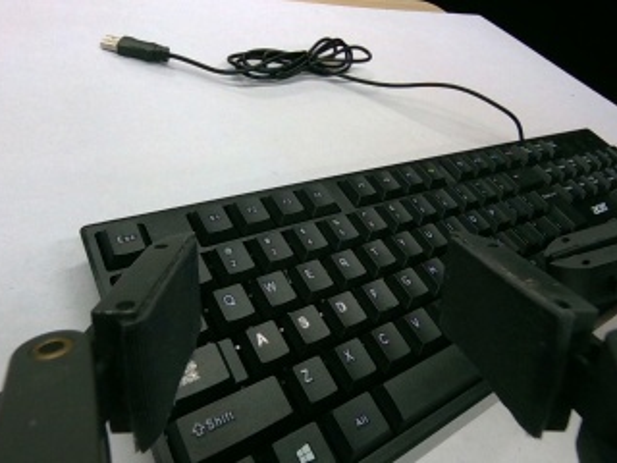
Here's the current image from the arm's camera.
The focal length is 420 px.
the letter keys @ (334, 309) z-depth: 17.1 centimeters.
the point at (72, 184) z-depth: 19.9 centimeters.
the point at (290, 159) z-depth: 26.4 centimeters.
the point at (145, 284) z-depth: 7.7 centimeters.
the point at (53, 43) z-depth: 27.4 centimeters.
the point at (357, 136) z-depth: 30.6 centimeters.
